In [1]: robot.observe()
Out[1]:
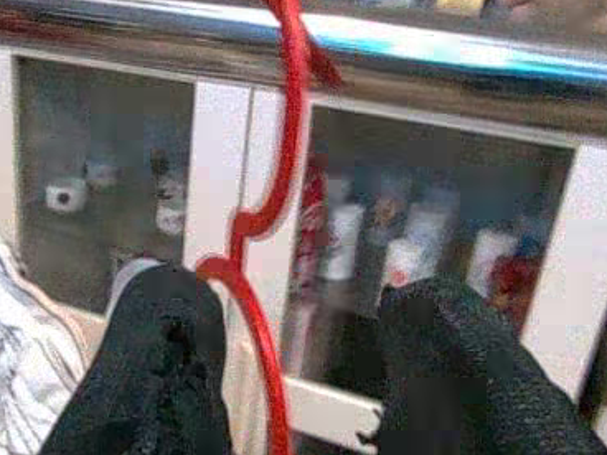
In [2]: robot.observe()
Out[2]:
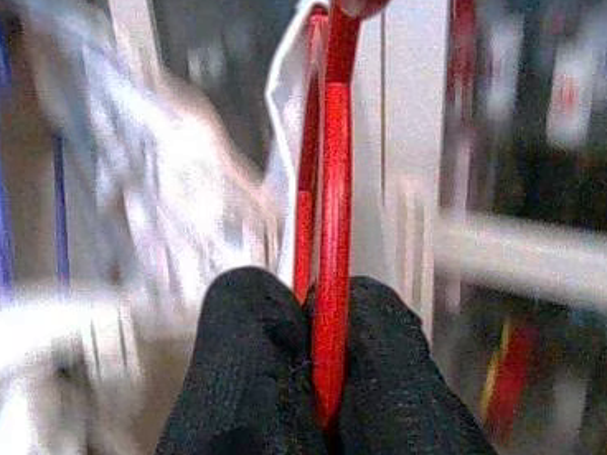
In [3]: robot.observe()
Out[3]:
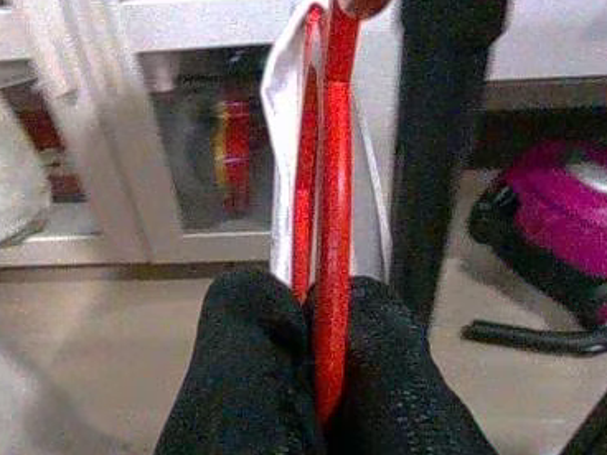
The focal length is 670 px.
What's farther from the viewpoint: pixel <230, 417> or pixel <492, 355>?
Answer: pixel <492, 355>
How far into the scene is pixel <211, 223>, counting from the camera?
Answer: 1005 millimetres
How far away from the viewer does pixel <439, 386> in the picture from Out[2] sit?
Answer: 73 millimetres
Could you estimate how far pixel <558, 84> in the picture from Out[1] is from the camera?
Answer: 128 millimetres
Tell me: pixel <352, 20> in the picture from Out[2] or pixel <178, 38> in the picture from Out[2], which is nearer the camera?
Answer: pixel <352, 20> in the picture from Out[2]
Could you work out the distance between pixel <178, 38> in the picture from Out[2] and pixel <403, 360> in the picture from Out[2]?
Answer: 863 millimetres
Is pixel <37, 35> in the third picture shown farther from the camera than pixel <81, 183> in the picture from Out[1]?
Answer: nope
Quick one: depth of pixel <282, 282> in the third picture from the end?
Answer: 753 millimetres
